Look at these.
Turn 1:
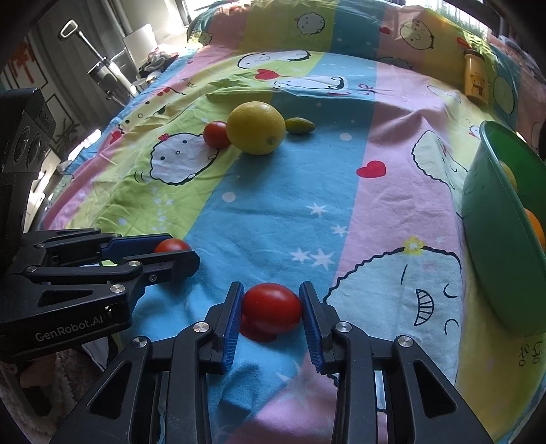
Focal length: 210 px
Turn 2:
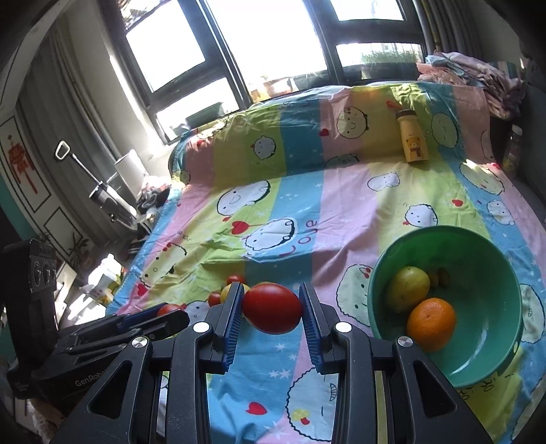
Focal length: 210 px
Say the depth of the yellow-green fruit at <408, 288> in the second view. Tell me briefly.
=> Around 0.204 m.
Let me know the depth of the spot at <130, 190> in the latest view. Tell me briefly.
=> Roughly 1.109 m.
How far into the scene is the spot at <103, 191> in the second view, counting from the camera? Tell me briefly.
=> It's about 1.079 m away.
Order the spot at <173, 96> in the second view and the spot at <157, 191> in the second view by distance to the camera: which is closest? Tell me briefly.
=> The spot at <157, 191> in the second view is nearer.
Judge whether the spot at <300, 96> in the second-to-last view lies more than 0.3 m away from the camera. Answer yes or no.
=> no
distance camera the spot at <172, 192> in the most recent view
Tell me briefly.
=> Roughly 0.696 m from the viewpoint.
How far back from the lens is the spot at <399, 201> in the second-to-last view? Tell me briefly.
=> It's 0.137 m away.
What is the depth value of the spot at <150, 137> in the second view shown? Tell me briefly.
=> The camera is 1.174 m from the spot at <150, 137> in the second view shown.
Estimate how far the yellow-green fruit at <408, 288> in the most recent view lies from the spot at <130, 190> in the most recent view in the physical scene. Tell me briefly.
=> Looks like 1.437 m.
